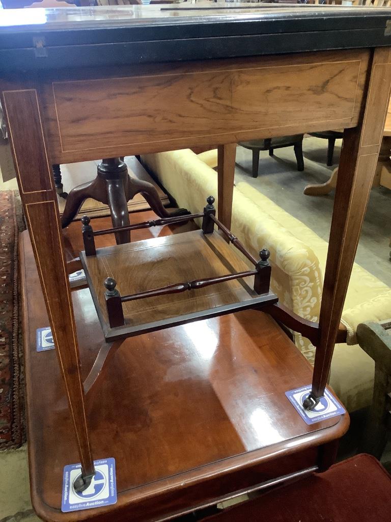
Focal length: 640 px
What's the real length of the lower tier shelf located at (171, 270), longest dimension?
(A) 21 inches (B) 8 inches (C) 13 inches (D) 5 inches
C
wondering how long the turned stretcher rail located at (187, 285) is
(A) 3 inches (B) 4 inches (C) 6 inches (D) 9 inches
D
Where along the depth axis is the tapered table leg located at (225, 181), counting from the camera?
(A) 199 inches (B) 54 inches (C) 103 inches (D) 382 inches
B
